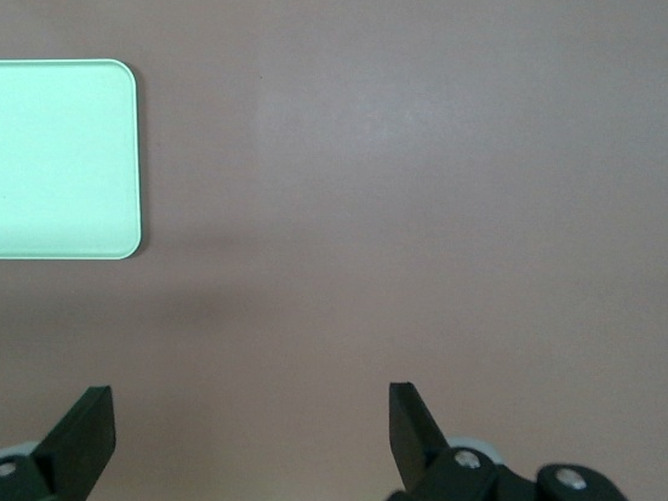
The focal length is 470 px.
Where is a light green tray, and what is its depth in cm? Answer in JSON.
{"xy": [15, 152], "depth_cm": 63.2}
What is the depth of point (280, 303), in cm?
65.1
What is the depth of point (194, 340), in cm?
66.0
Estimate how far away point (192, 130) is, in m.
0.628
